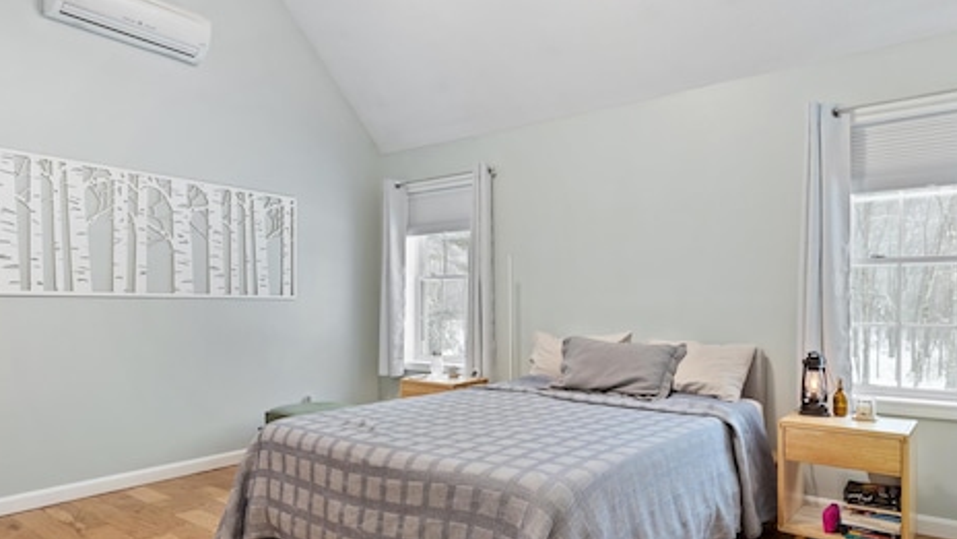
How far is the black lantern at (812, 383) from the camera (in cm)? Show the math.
Edge pixels: (814, 350), (814, 416)
Physical size: about 30.4 cm
Size in the image = 416 - 350 = 66 px
Focal length: about 630 px
Distance = focal length * physical size / size in the image = 630 * 30.4 / 66 = 290.2 cm
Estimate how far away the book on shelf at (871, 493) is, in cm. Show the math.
Edge pixels: (842, 493), (901, 497)
Physical size: about 25.5 cm
Size in the image = sqrt((901 - 842)^2 + (497 - 493)^2) = 59 px
Distance = focal length * physical size / size in the image = 630 * 25.5 / 59 = 272.3 cm
